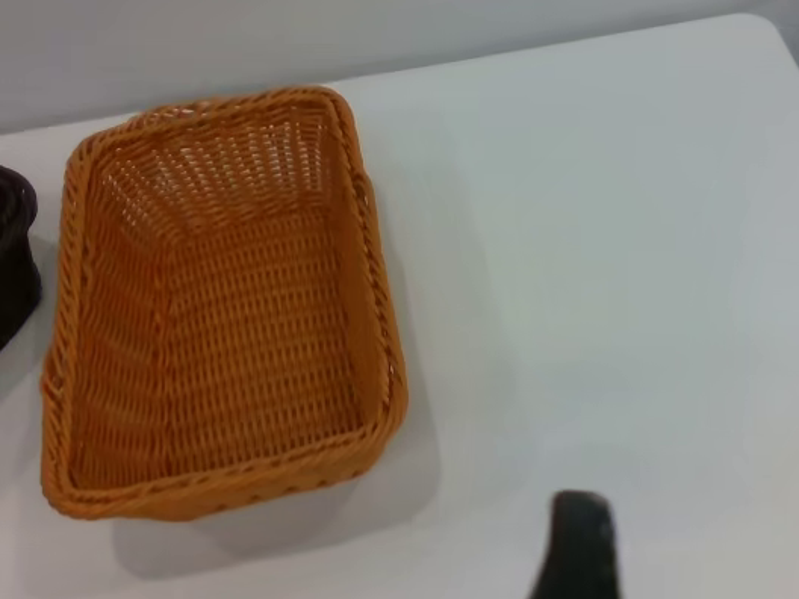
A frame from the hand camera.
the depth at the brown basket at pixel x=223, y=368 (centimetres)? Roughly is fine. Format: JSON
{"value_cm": 60}
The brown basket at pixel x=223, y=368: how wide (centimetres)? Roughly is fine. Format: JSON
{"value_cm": 19}
